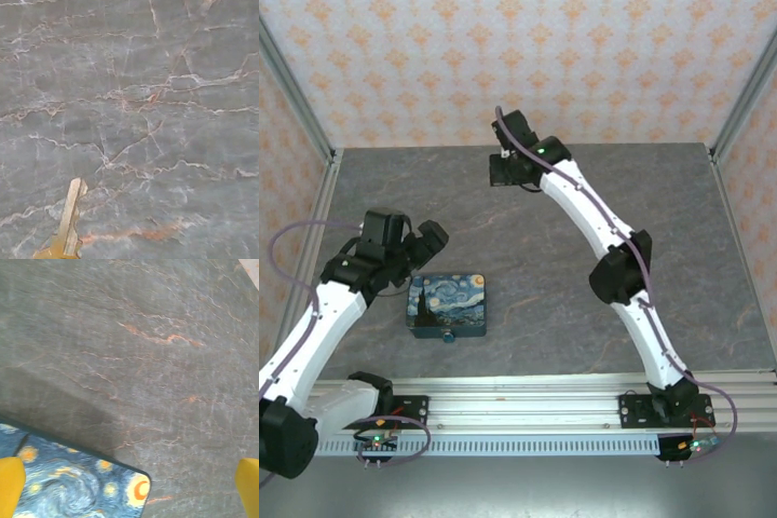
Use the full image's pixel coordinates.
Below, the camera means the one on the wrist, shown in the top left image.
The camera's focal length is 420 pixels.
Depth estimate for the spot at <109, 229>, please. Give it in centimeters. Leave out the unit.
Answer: 26.7
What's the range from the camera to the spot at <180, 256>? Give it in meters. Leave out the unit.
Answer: 0.261
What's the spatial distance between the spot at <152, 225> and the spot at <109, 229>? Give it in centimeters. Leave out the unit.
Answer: 2.7
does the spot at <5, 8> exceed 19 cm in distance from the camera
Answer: yes
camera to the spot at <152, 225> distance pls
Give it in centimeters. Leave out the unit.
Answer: 26.6
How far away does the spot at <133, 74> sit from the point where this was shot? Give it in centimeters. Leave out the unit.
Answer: 29.1
